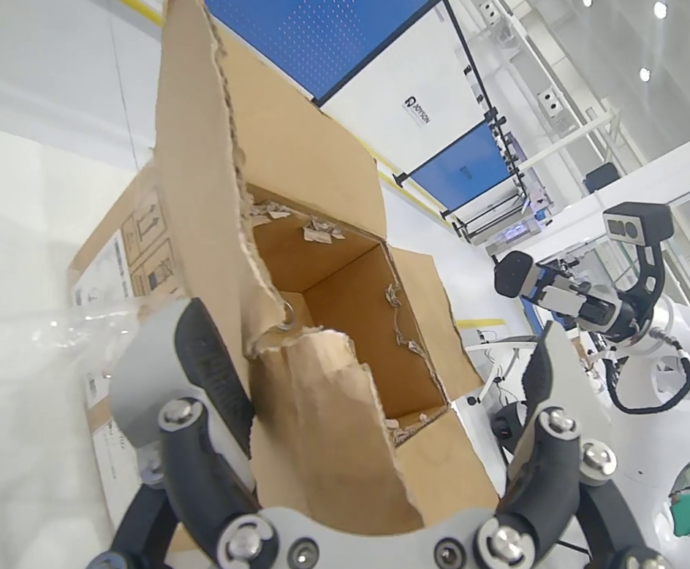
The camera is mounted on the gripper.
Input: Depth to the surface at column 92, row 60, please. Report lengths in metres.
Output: 1.283 m
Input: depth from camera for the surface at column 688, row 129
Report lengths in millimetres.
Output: 6631 mm
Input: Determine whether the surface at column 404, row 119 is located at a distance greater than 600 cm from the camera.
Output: No
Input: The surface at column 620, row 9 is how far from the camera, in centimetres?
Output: 713.3 cm
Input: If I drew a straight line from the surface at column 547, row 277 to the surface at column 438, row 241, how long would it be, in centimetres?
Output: 387.5 cm
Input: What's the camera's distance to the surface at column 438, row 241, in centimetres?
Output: 414.1 cm
